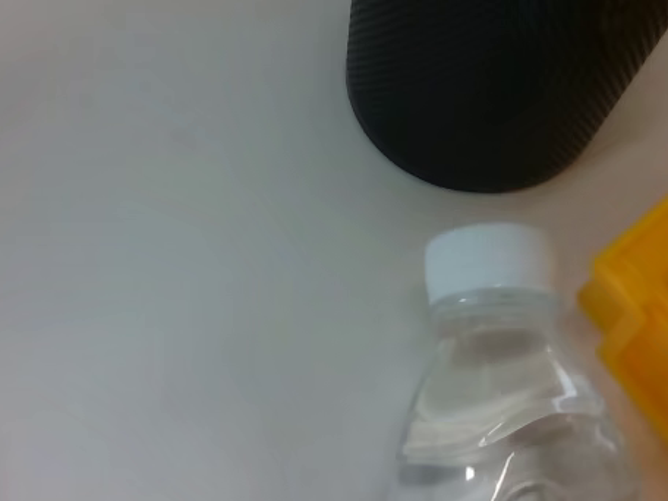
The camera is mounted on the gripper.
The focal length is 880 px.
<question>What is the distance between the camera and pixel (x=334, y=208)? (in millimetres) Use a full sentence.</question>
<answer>The depth of pixel (x=334, y=208) is 258 mm.</answer>
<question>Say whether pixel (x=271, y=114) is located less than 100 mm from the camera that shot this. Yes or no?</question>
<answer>no</answer>
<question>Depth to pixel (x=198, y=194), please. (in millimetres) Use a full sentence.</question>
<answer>The photo places pixel (x=198, y=194) at a depth of 258 mm.</answer>
